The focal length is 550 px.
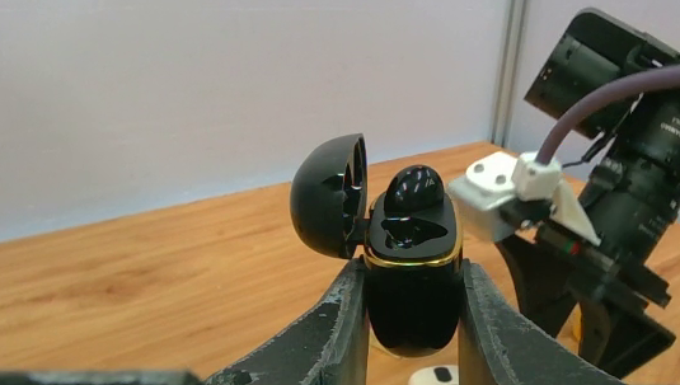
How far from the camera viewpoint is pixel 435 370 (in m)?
0.079

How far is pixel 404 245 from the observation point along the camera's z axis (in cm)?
11.8

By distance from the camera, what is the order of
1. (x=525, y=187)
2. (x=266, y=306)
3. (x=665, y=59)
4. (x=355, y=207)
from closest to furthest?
(x=355, y=207) → (x=525, y=187) → (x=665, y=59) → (x=266, y=306)

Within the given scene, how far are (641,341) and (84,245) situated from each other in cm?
56.5

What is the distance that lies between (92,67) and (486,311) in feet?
2.118

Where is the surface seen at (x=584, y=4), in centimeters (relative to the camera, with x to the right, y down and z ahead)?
(38.9, -30.2, 83.6)

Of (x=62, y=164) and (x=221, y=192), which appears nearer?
(x=62, y=164)

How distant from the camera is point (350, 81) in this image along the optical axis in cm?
83.0

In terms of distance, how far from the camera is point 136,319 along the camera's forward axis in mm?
522

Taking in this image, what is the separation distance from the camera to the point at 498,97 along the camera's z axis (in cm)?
100.8

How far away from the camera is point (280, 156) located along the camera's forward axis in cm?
81.1

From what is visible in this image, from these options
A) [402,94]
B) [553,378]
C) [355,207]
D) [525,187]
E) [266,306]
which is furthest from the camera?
[402,94]

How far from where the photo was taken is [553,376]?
0.073 meters

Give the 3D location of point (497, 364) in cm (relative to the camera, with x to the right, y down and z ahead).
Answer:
(2.4, 2.6, 8.0)

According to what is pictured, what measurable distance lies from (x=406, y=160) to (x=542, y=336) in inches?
32.92

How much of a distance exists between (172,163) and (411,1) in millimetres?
419

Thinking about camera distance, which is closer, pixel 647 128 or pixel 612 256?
pixel 612 256

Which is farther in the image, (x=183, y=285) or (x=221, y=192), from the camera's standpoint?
(x=221, y=192)

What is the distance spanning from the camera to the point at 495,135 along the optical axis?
1034 millimetres

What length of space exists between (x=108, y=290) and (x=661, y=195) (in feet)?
1.626

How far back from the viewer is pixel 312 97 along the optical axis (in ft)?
2.645

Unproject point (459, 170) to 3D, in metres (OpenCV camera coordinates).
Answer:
(0.194, -0.035, 0.874)

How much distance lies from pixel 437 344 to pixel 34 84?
0.650m
